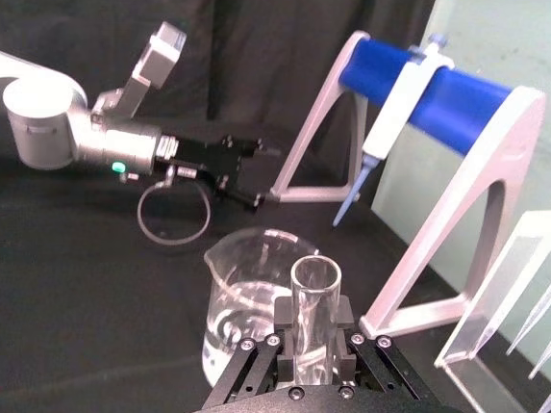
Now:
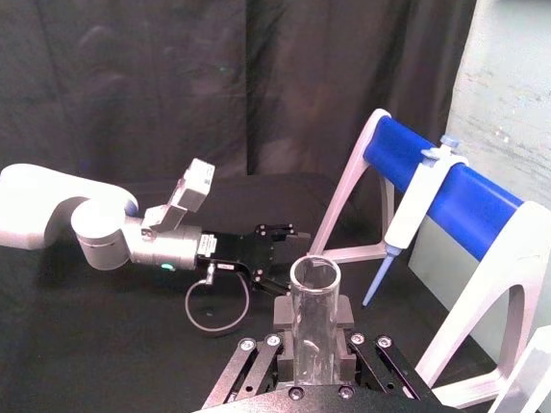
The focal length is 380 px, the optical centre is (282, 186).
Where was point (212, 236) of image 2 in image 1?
[173, 138]
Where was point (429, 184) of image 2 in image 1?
[414, 85]
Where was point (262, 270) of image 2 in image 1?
[227, 176]
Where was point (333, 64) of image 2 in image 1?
[305, 9]
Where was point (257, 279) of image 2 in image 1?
[221, 186]
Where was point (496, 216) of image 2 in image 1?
[483, 109]
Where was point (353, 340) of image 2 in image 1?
on the gripper
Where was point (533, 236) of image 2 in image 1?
[522, 122]
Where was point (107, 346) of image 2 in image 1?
[40, 255]
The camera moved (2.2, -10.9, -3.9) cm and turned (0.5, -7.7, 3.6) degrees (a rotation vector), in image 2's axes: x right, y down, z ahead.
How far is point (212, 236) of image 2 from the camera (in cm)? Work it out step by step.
In image 1: (173, 138)
Lens distortion: small
Without the rotation = (173, 138) rotated by (-0.5, 7.7, -3.6) degrees = (224, 148)
Parallax in y = 148 - 236 = -88 px
Pixels from centre = 148 - 186 = -38 px
Depth = (focal length · move down - pixels from centre · move ahead) / parallax = (380 · (-10.9) - (-38) · (-3.9)) / (-88) = (-4142 - 148.2) / (-88) = -4290.2 / (-88) = 48.8 cm
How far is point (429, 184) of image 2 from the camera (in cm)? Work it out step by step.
In image 1: (414, 85)
Lens distortion: small
Without the rotation = (414, 85) rotated by (-0.5, 7.7, -3.6) degrees = (467, 73)
Parallax in y = 73 - 184 = -111 px
Pixels from centre = 73 - 186 = -113 px
Depth = (focal length · move down - pixels from centre · move ahead) / parallax = (380 · (-10.9) - (-113) · (-3.9)) / (-111) = (-4142 - 440.7) / (-111) = -4582.7 / (-111) = 41.3 cm
